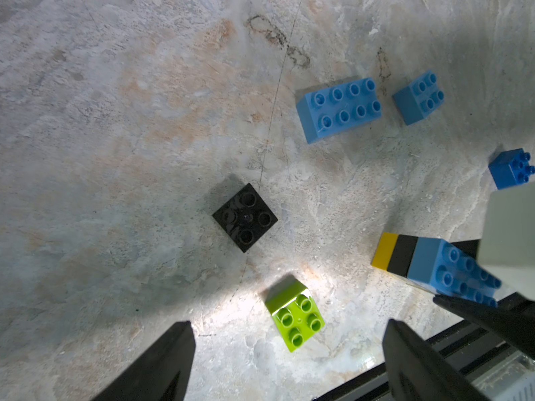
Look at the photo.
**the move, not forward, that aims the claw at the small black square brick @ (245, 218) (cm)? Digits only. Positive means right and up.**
[-2.8, 1.3]

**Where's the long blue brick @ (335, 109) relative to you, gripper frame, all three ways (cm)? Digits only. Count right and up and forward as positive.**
[3.7, 7.1, 12.3]

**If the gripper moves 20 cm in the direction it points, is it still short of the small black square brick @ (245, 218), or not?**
no

